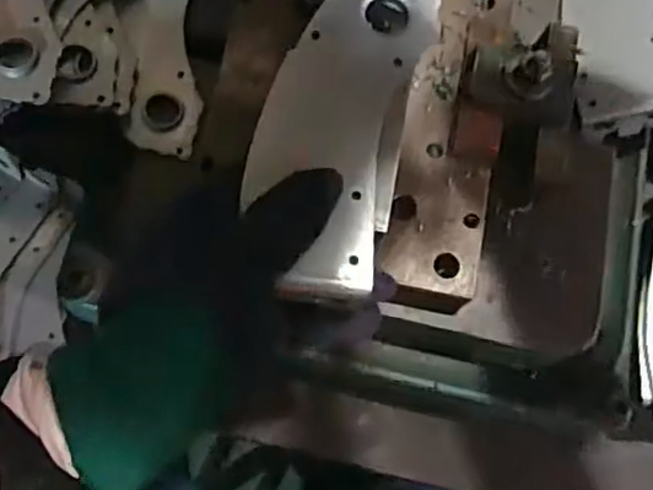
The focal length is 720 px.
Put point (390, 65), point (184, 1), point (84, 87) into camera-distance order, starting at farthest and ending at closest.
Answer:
1. point (184, 1)
2. point (84, 87)
3. point (390, 65)

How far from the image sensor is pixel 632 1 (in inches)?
19.60

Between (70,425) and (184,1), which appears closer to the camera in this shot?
(70,425)

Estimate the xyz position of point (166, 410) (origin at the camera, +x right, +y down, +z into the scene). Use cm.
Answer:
(-6.4, 6.5, 27.9)

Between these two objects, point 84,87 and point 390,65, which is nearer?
point 390,65

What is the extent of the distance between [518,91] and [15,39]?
0.986ft

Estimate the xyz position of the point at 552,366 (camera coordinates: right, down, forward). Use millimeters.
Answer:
(132, 72, 457)

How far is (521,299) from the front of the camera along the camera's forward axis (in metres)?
0.461

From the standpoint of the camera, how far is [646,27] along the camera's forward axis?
0.490 meters

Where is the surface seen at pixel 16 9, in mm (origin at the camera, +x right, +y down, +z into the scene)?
(-188, -143, 408)

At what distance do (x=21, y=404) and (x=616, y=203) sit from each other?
39.4 cm

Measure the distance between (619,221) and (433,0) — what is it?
0.729ft

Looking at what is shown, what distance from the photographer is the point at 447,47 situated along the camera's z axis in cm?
46.2

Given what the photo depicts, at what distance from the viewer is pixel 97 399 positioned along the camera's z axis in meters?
0.265

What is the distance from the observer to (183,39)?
468 millimetres

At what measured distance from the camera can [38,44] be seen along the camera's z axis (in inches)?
15.68

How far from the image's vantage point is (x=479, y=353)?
458 mm

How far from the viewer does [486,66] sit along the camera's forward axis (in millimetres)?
441

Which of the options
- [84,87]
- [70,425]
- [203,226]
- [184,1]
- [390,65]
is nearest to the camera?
[70,425]

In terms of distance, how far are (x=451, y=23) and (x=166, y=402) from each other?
31.2 cm

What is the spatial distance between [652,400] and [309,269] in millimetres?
272

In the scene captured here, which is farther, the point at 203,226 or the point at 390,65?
the point at 390,65

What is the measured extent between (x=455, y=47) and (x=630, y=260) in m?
0.180
